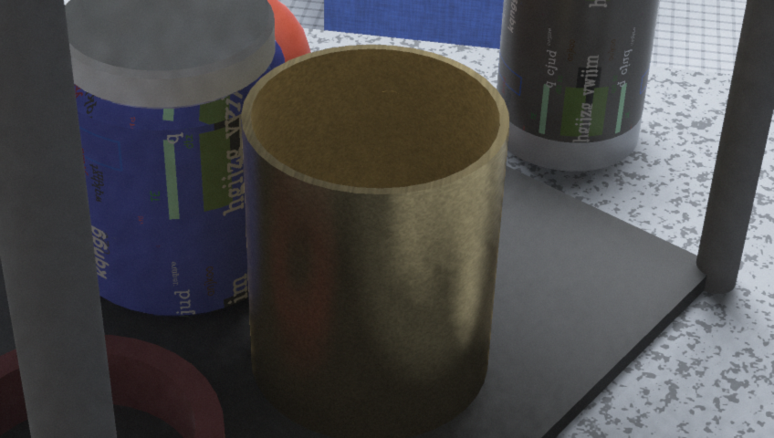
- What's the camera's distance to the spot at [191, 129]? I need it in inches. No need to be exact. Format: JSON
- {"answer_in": 20}
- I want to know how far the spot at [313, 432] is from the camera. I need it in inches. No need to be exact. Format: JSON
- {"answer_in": 20}
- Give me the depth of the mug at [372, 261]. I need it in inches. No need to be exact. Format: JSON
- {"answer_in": 18}
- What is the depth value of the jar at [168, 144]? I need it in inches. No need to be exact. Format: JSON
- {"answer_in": 20}
